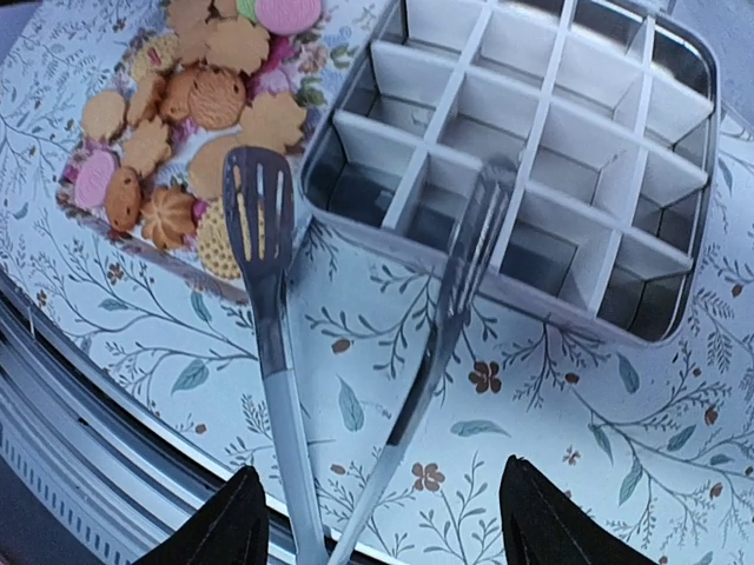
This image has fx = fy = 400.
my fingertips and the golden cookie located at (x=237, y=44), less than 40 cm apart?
Yes
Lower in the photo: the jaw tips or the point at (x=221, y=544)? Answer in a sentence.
In the photo, the point at (x=221, y=544) appears lower than the jaw tips.
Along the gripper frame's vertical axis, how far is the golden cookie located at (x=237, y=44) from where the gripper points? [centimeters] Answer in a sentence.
The up/down move of the end effector in its own frame that lines it up with the golden cookie located at (x=237, y=44) is 13.2 cm up.
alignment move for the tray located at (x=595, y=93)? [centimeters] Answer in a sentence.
In the wrist camera view, aligning the jaws with the tray located at (x=595, y=93) takes a move of 12.3 cm right and 10.3 cm up.
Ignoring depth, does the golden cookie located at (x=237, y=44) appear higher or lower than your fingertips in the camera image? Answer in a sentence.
The golden cookie located at (x=237, y=44) is higher in the camera image.
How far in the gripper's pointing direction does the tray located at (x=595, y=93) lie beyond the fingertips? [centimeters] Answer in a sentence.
The gripper's remaining advance to be level with the tray located at (x=595, y=93) is 15.4 cm.
